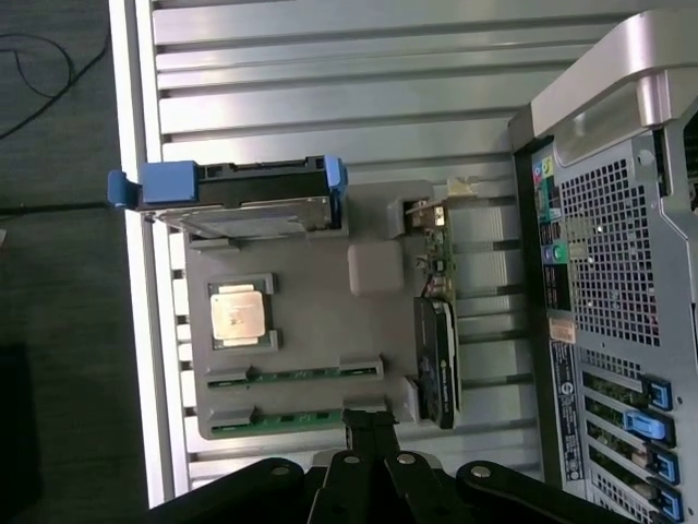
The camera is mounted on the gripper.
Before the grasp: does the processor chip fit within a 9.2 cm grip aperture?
yes
